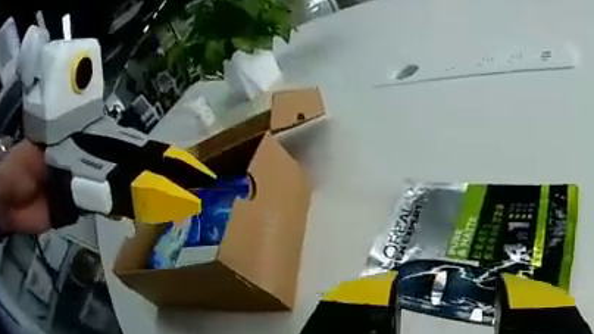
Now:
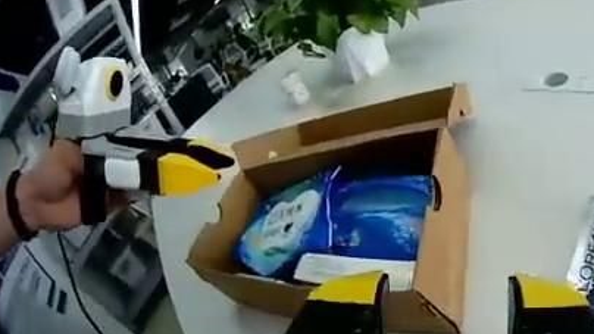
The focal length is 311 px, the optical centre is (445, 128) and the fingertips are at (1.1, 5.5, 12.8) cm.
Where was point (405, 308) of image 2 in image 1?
[231, 285]
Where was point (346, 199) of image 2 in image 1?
[208, 201]
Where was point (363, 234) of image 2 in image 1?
[218, 228]
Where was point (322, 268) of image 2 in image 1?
[188, 257]
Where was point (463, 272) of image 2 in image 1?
[297, 256]
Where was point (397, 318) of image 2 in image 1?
[232, 297]
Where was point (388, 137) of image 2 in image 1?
[233, 146]
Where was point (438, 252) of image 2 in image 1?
[249, 234]
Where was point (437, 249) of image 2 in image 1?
[247, 232]
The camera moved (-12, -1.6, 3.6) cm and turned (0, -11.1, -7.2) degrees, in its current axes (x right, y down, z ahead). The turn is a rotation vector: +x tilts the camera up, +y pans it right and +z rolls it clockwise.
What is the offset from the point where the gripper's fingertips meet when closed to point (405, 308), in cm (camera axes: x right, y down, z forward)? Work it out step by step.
Match in image 1: (231, 285)
Lens distortion: too large to triangulate
Estimated depth ≈ 16.6 cm
Right of the camera ≈ -2.5 cm
Down from the camera ≈ 11.0 cm
Offset = (right, down, depth) − fingertips = (-2.5, 11.0, 16.6) − (1.1, 5.5, 12.8) = (-3.6, 5.5, 3.8) cm
Between the fingers? no
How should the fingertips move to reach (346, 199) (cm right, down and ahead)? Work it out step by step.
Match in image 1: (208, 201)
Lens distortion: too large to triangulate
Estimated depth ≈ 27.2 cm
Right of the camera ≈ -9.2 cm
Down from the camera ≈ 6.5 cm
Offset = (right, down, depth) − fingertips = (-9.2, 6.5, 27.2) − (1.1, 5.5, 12.8) = (-10.3, 1.0, 14.4) cm
Between the fingers? no
